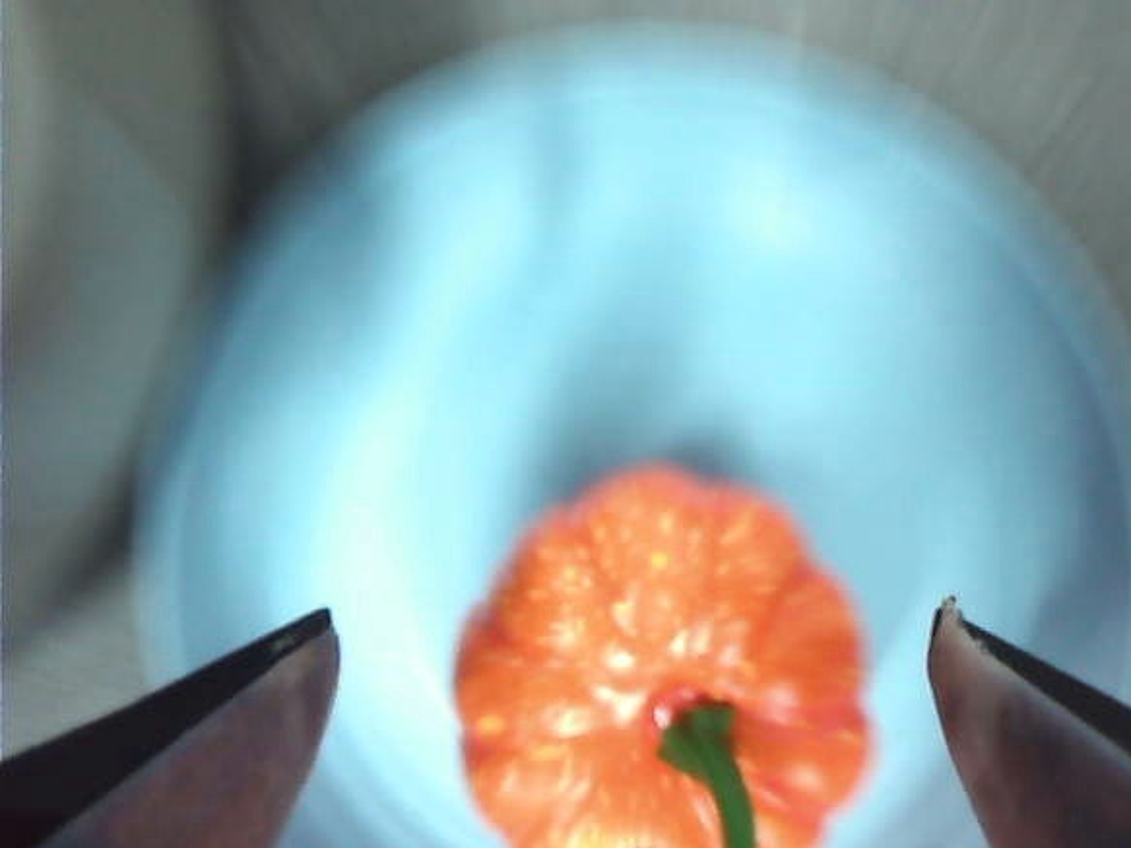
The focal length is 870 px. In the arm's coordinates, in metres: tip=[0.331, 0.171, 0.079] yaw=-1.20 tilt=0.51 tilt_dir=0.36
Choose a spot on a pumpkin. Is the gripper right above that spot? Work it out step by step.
Pumpkin: at (666, 678)
Where the gripper would land: (634, 628)
Offset right in the picture ≈ 0.005 m
Offset up in the picture ≈ -0.008 m
Picture right, in the arm's axes = (cos(yaw), sin(yaw)) = (cos(-1.20), sin(-1.20)) = (0.362, -0.932)
Picture up, in the arm's axes = (-sin(yaw), cos(yaw)) = (0.932, 0.362)
Move = offset right × picture right + offset up × picture up = 0.005 × (0.362, -0.932) + (-0.008) × (0.932, 0.362) = (-0.006, -0.008) m
Goal = tip + move = (0.331, 0.171) + (-0.006, -0.008) = (0.325, 0.163) m
Distance to move = √((-0.006)² + (-0.008)²) = 0.010 m
Lined up (within 0.02 m)? 0.010 < 0.02, so yes
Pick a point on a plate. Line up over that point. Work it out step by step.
Plate: at (641, 293)
Where the gripper would land: (634, 628)
Offset right in the picture ≈ 0.002 m
Offset up in the picture ≈ 0.073 m
Picture right, in the arm's axes = (cos(yaw), sin(yaw)) = (cos(-1.20), sin(-1.20)) = (0.362, -0.932)
Picture up, in the arm's axes = (-sin(yaw), cos(yaw)) = (0.932, 0.362)
Move = offset right × picture right + offset up × picture up = 0.002 × (0.362, -0.932) + 0.073 × (0.932, 0.362) = (0.069, 0.025) m
Goal = tip + move = (0.331, 0.171) + (0.069, 0.025) = (0.400, 0.196) m
Distance to move = √(0.069² + 0.025²) = 0.073 m
Already lined up (within 0.02 m)? 0.073 ≥ 0.02, so no
